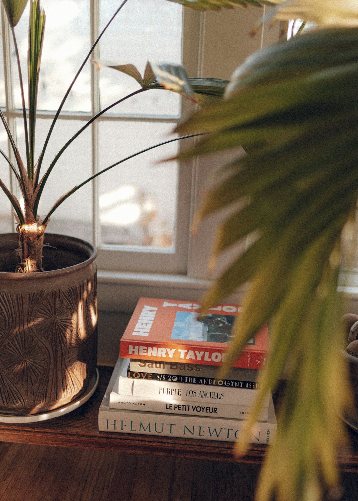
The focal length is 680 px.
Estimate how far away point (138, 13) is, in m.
1.451
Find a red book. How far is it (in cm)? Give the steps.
Pixel: (187, 335)
Edges: (127, 327), (268, 344)
Span in pixels = sqrt((268 - 127)**2 + (344 - 327)**2) = 142 px
Actual span ~ 27.7 cm
Distance = focal length * actual span / span in pixels = 680 * 27.7 / 142 = 132.6 cm
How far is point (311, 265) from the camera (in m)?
0.745
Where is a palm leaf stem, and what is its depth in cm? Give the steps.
Pixel: (111, 167)
Edges: (42, 223), (203, 133)
Span in pixels = sqrt((203 - 42)**2 + (223 - 133)**2) = 184 px
Actual span ~ 34.9 cm
Distance = focal length * actual span / span in pixels = 680 * 34.9 / 184 = 129.0 cm
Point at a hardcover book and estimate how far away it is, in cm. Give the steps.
Pixel: (179, 421)
Edges: (98, 413), (274, 434)
Span in pixels = sqrt((274 - 98)**2 + (434 - 413)**2) = 177 px
Actual span ~ 33.5 cm
Distance = focal length * actual span / span in pixels = 680 * 33.5 / 177 = 128.7 cm
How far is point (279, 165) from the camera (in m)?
0.732
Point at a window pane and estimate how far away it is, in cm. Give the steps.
Pixel: (137, 185)
Edges: (133, 121), (141, 244)
Span in pixels = sqrt((141 - 133)**2 + (244 - 121)**2) = 123 px
Actual span ~ 28.7 cm
Distance = focal length * actual span / span in pixels = 680 * 28.7 / 123 = 158.7 cm
